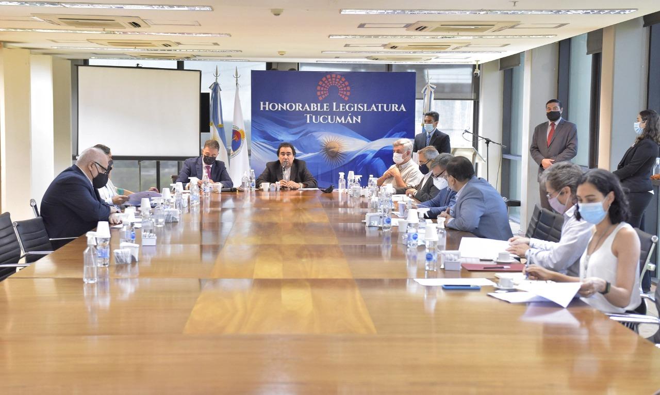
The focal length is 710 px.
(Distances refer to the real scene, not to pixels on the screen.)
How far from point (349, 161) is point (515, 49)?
3093 mm

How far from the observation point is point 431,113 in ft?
32.2

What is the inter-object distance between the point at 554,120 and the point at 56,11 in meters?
5.85

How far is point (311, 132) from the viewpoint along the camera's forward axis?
11.5 metres

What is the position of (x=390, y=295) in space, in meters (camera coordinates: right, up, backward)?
(0.25, -0.41, -2.96)

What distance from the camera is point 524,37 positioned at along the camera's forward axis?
30.6 feet

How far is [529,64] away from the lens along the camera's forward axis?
10781 millimetres

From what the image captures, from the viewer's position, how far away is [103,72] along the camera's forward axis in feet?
39.7

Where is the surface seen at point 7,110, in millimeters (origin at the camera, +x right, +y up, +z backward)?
(-4883, 1315, -10727)

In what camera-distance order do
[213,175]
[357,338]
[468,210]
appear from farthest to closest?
[213,175] → [468,210] → [357,338]

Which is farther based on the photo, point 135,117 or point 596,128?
point 135,117

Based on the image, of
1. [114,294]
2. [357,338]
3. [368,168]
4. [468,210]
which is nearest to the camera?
[357,338]

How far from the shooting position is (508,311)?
270cm

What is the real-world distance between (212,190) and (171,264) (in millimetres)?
4511

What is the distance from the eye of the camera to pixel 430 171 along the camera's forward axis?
6750mm

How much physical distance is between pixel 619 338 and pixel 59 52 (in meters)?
11.2

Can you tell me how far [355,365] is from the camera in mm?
2080

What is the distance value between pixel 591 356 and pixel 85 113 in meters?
11.2

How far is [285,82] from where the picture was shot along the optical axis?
1155 cm

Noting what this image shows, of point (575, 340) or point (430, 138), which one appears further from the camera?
point (430, 138)

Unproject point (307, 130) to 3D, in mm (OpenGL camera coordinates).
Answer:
(-365, 1088, -11539)

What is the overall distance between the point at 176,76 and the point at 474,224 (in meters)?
8.59

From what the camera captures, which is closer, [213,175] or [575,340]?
[575,340]
